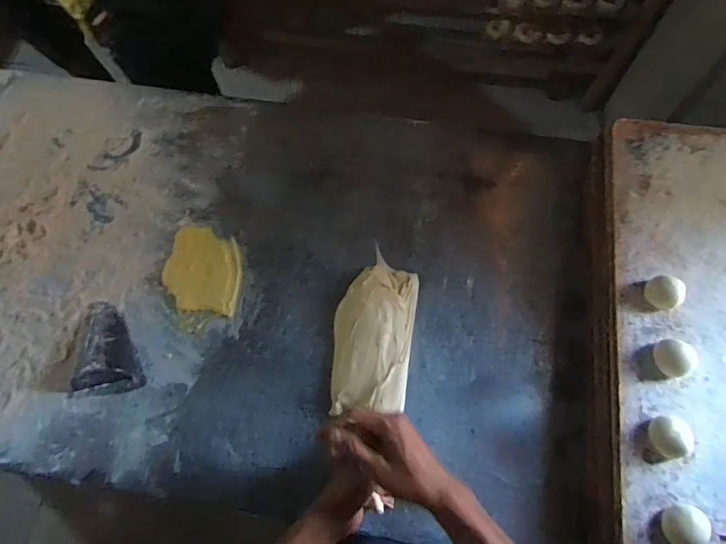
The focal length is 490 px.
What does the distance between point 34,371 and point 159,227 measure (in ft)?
0.87

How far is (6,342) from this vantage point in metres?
0.70

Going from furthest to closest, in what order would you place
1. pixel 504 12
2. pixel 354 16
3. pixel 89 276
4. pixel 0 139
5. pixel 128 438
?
pixel 354 16 → pixel 504 12 → pixel 0 139 → pixel 89 276 → pixel 128 438

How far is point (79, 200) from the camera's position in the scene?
2.540 ft

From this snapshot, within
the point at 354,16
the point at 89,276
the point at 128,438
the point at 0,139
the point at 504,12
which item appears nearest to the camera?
the point at 128,438

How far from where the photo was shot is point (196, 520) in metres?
0.62

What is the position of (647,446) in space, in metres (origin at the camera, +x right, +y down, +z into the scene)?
(0.326, 0.200, 0.557)

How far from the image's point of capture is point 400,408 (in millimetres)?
622

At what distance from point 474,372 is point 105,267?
56.7cm

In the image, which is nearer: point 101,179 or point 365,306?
point 365,306

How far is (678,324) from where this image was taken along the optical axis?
608 mm

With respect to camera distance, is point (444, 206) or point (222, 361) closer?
point (222, 361)

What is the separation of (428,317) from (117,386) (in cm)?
44.3

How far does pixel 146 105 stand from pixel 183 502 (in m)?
0.63

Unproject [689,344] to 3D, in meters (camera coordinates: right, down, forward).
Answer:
(0.387, 0.086, 0.577)

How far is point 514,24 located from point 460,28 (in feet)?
0.70

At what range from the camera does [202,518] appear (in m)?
0.62

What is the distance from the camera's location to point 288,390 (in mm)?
667

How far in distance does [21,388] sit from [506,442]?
67.2 centimetres

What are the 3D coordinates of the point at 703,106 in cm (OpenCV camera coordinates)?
(85.8, -41.7, 122.7)

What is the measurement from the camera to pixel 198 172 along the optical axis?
0.78 metres

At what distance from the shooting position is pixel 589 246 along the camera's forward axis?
2.303 feet

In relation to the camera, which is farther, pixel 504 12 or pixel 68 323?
pixel 504 12
